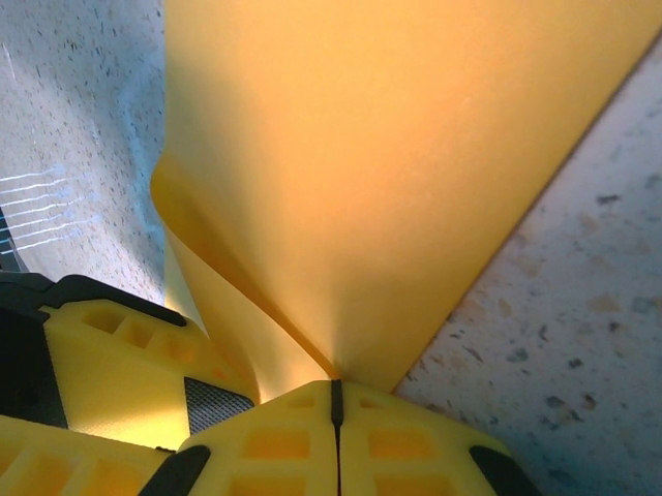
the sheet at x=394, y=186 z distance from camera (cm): 6.6
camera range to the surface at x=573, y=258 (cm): 5.0
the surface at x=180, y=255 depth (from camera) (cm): 12.6
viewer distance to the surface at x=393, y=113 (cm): 6.2
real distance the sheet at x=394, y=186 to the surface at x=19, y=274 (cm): 11.7
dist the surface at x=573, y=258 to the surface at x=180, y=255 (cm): 10.9
